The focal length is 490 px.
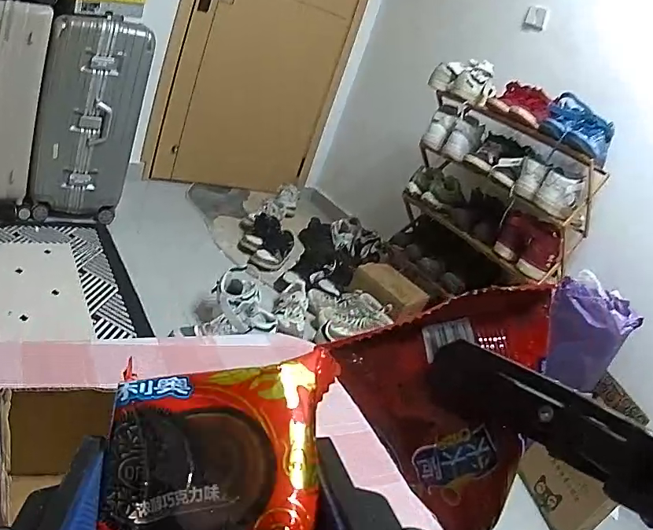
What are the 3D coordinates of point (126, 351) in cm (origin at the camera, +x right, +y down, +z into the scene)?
(-26.2, 11.3, 59.3)

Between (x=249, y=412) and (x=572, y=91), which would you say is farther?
(x=572, y=91)

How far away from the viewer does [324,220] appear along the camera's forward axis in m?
2.843

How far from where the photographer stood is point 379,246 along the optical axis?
251.1cm

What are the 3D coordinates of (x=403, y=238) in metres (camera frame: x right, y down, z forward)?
(0.379, -0.132, 2.363)

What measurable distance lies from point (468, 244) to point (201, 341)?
1.730 metres

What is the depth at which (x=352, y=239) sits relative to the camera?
2.527 meters

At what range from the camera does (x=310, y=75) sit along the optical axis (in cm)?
299.1

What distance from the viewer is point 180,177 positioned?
2.840 metres

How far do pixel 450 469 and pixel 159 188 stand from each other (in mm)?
2622

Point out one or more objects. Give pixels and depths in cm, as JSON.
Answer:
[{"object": "open brown cardboard box", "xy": [40, 428], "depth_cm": 33.3}, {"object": "glossy red-and-gold cookie packet", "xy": [213, 475], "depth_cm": 9.2}]

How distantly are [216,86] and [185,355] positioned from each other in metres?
2.372

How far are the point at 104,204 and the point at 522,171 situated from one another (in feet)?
5.710

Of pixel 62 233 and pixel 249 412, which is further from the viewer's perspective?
pixel 62 233

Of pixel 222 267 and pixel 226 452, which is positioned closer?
pixel 226 452

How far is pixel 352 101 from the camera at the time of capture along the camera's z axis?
3178mm

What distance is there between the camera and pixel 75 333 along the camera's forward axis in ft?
4.165

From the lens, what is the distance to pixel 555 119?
5.635 ft
